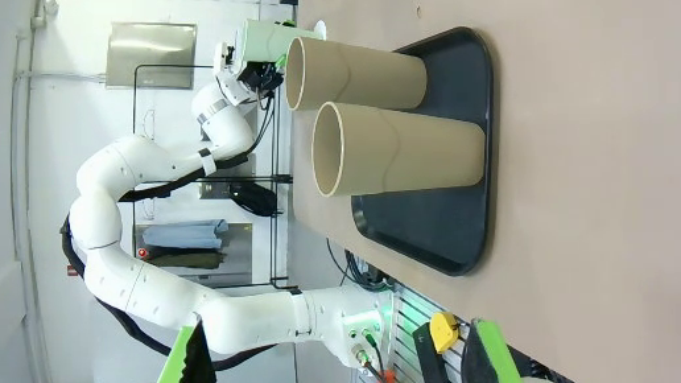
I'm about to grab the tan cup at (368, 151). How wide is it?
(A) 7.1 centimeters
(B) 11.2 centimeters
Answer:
(A)
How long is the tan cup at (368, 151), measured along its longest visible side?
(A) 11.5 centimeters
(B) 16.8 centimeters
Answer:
(B)
